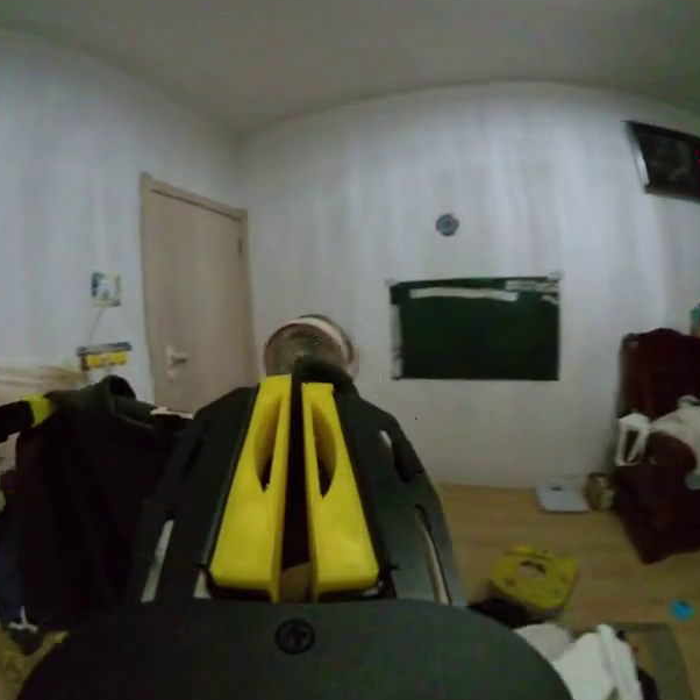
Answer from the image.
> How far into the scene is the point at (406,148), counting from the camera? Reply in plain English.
The scene depth at the point at (406,148) is 8.7 ft.
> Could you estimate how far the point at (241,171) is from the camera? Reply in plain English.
The point at (241,171) has a depth from the camera of 10.3 ft.
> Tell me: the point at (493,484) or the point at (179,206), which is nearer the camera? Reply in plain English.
Between the point at (179,206) and the point at (493,484), the nearer to the camera turns out to be the point at (179,206).
